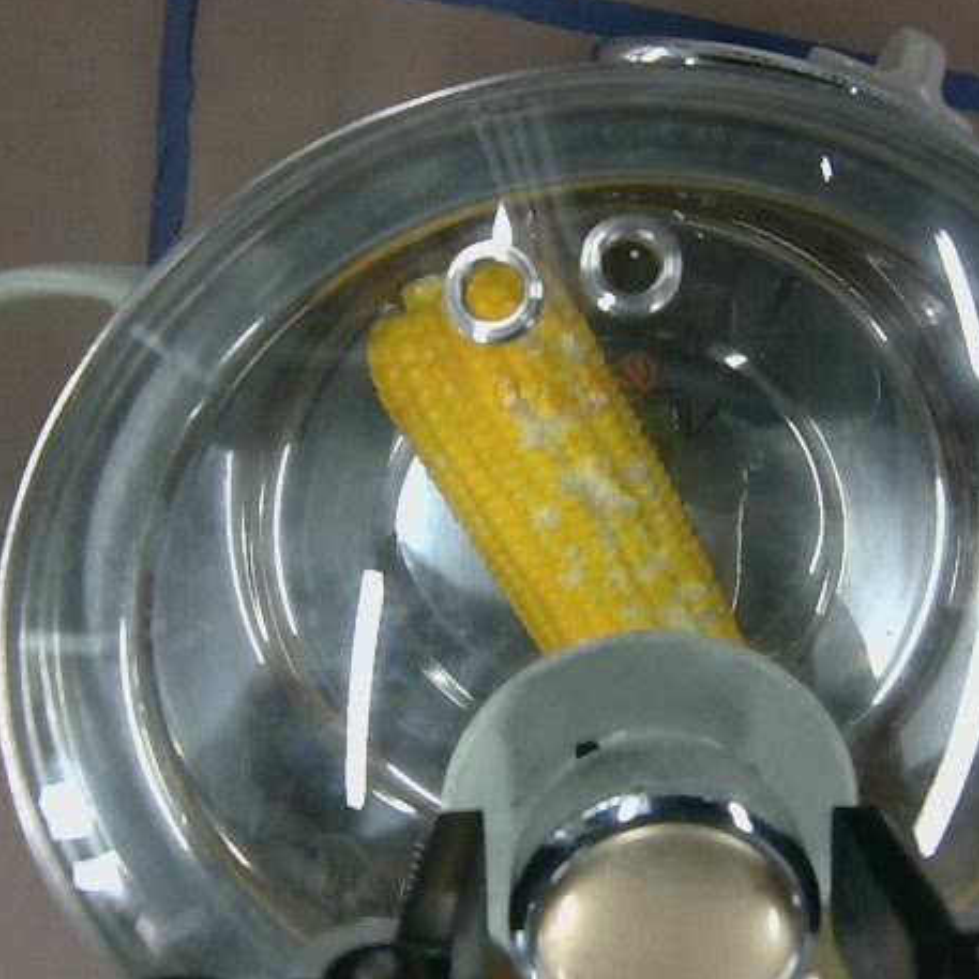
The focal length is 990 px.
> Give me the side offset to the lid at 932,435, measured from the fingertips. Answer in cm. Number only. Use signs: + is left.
-7.8
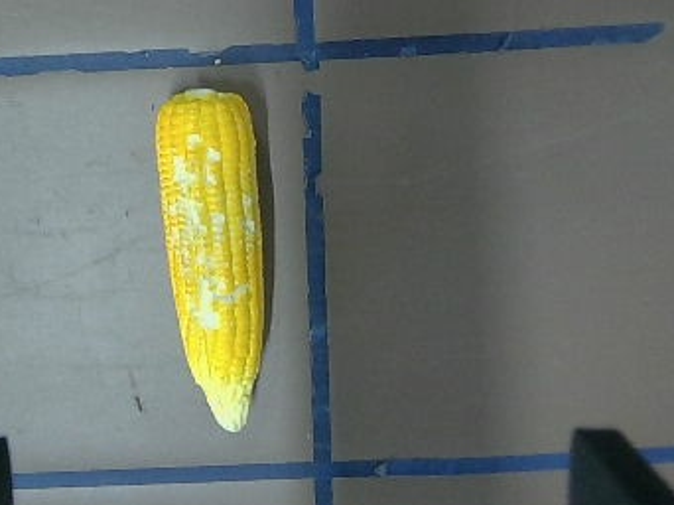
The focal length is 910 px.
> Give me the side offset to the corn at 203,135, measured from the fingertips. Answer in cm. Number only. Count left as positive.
+1.7
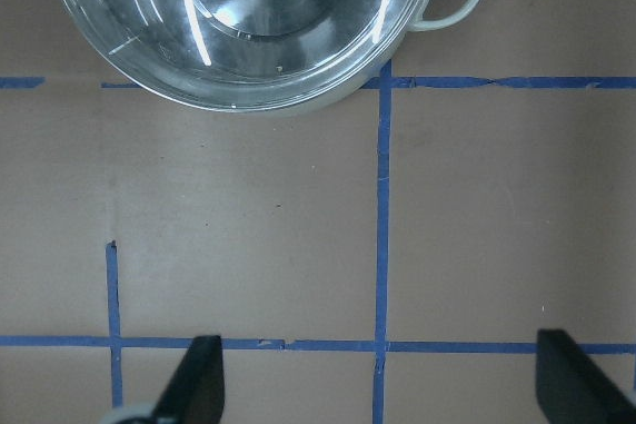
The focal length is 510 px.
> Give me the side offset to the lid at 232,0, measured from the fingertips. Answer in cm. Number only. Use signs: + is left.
+9.9
